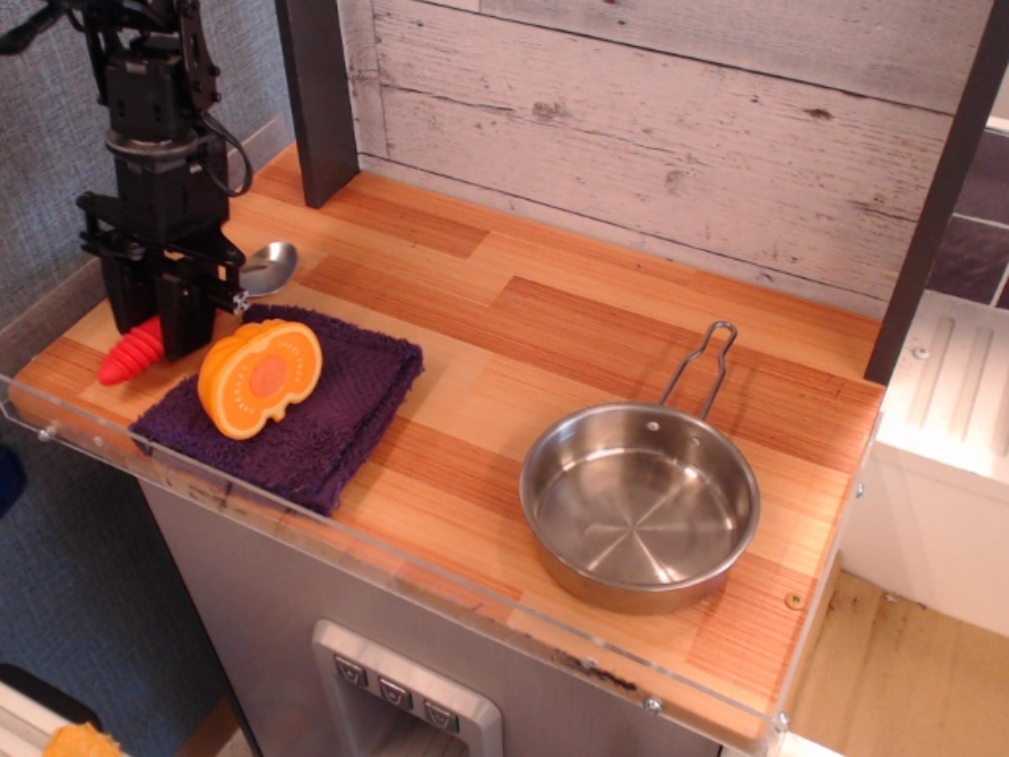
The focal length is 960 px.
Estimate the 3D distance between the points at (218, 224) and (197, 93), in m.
0.067
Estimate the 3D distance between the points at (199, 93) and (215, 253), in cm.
7.1
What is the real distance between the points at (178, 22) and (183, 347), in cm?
15.4
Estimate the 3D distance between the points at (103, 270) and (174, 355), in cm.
5.4
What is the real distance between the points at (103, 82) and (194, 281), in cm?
9.6
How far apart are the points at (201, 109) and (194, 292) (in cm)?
8.5
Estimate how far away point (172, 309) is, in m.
0.462
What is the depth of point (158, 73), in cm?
41.4
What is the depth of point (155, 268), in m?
0.470
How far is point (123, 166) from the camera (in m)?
0.441
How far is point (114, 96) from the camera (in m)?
0.421
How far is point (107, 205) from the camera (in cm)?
47.5
